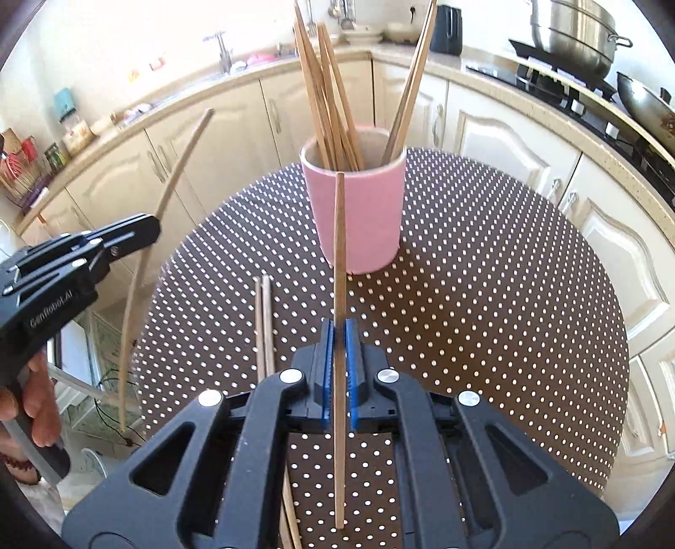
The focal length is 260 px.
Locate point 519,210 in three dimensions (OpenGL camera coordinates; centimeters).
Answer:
(23.6, 6.5, -27.4)

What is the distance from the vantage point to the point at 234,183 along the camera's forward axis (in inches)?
35.90

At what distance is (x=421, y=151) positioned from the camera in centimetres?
36.7

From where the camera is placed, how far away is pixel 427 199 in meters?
0.297

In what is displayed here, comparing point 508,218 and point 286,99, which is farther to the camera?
point 286,99

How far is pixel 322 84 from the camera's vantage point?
6.96 inches

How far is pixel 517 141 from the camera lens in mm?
437

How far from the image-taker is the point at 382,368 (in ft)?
0.275

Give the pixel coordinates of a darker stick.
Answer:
(338, 253)

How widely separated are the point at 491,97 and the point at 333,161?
1.705 feet

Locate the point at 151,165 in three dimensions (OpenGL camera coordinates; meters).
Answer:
(-0.657, 0.329, -0.689)

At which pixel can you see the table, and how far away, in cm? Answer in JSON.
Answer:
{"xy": [484, 295], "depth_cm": 21.0}

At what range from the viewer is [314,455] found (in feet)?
0.478

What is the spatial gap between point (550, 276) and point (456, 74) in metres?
0.561

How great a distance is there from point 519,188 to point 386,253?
0.818 ft

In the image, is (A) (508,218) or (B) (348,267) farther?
(A) (508,218)

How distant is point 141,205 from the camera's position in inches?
30.07

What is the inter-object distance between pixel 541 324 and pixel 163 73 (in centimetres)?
156.9

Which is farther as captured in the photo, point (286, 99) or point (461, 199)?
point (286, 99)
